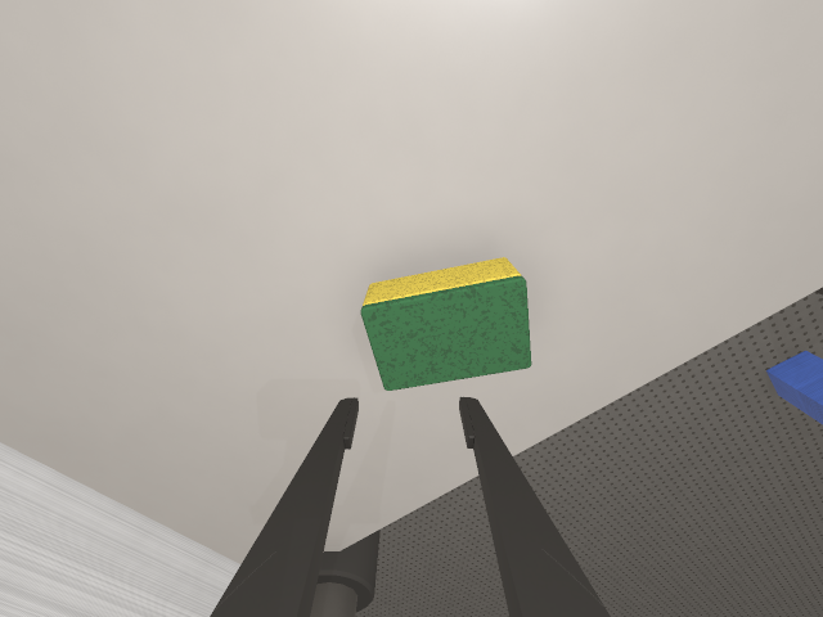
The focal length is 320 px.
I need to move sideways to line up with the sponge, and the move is 23 mm right.
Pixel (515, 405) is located 168 mm from the end effector's fingertips.
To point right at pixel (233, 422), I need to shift 144 mm left and 116 mm down.
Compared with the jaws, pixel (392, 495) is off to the left.
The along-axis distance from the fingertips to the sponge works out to 67 mm.
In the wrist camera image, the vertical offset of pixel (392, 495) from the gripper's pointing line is 207 mm down.
